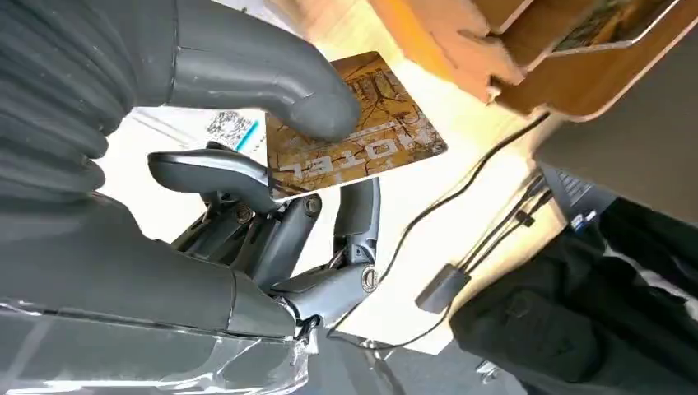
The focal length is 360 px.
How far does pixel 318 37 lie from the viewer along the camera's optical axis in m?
0.23

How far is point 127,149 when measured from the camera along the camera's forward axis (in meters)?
0.21

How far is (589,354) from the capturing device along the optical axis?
445 mm

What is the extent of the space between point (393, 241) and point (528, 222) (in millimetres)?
207

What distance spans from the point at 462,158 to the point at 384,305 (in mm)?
206

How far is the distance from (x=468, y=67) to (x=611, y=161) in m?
0.23

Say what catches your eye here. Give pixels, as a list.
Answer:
- card (363, 136)

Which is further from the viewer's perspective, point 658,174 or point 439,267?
point 439,267

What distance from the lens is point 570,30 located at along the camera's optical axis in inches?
5.85

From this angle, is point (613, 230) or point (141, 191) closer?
point (141, 191)

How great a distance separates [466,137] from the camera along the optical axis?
13.59 inches

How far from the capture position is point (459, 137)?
1.118 ft

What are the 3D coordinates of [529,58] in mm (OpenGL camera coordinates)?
(78, 61, -153)

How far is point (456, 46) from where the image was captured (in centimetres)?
17.7

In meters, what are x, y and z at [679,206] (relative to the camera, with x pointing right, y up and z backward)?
(0.245, -0.005, -0.262)

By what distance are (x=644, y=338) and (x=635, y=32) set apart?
49.0 cm

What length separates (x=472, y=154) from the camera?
36.5 cm

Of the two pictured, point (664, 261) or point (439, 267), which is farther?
point (664, 261)
